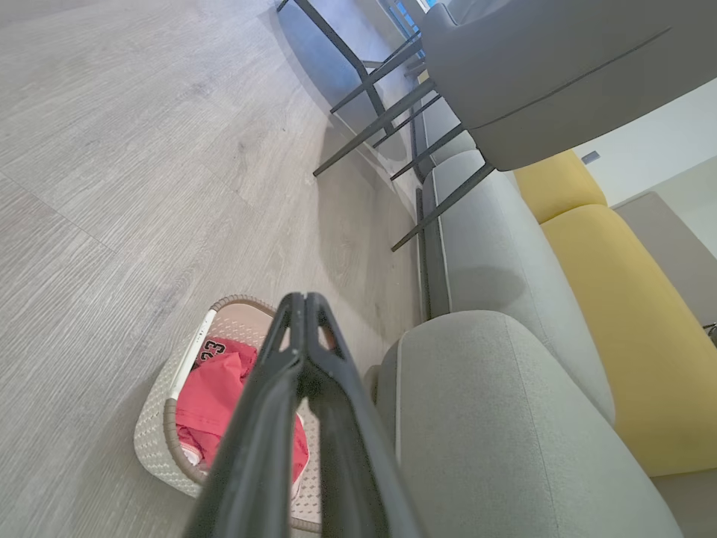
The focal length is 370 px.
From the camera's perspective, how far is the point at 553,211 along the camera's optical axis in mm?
2030

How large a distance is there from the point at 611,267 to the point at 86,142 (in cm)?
188.4

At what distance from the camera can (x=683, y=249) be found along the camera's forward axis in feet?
6.193

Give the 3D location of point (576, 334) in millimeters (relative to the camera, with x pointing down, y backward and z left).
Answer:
(183, -1102, -611)

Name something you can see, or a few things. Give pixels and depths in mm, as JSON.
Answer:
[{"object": "yellow cushion", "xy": [629, 314], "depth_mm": 1483}]

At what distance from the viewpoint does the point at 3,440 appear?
0.326m

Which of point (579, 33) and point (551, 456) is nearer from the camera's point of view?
point (551, 456)

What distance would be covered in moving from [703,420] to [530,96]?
1150mm

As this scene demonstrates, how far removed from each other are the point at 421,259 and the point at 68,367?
118.7cm

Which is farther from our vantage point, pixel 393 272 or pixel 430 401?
pixel 393 272

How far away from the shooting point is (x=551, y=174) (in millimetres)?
2116

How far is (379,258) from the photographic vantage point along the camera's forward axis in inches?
45.78

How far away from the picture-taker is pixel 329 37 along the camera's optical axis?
1.428 m

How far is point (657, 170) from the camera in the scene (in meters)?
2.157

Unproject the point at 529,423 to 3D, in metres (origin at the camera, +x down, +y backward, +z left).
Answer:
(0.230, -0.577, -0.254)

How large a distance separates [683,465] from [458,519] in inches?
47.55

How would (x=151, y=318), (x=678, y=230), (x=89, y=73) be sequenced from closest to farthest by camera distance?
1. (x=151, y=318)
2. (x=89, y=73)
3. (x=678, y=230)

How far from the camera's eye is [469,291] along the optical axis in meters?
1.144
